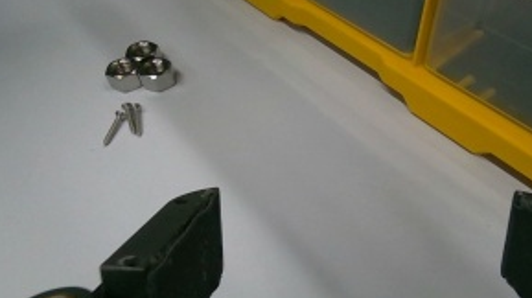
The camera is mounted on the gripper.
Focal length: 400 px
After a horizontal flip (left swapped with right), which half of the image would the small screw at pixel <118, 113> be in, right or left?
A: left B: right
B
To tow the small screw at pixel <118, 113> further from the centre of the photo, which side of it should the rope be tied to, right or left?
A: right B: left
B
